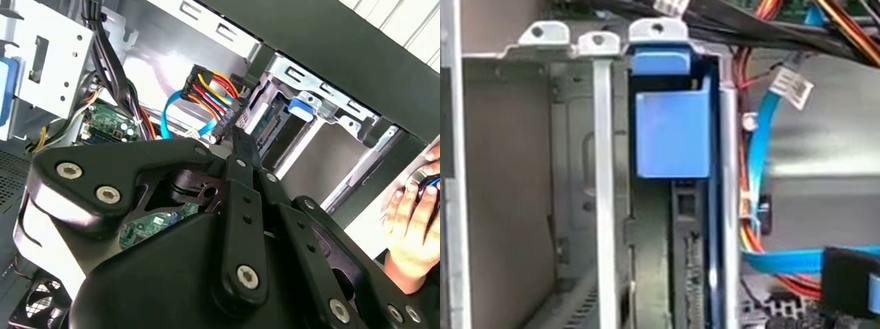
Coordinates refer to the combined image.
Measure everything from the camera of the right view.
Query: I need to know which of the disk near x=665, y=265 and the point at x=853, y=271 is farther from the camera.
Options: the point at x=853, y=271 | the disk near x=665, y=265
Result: the disk near x=665, y=265
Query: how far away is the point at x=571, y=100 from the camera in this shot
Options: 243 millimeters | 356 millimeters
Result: 356 millimeters
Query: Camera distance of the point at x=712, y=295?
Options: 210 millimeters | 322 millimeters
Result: 210 millimeters
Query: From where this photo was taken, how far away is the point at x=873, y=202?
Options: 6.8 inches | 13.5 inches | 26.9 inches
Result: 13.5 inches
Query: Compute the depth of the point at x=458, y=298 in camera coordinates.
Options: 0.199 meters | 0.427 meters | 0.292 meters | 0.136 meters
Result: 0.199 meters
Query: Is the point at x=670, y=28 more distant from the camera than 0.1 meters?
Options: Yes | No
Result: Yes
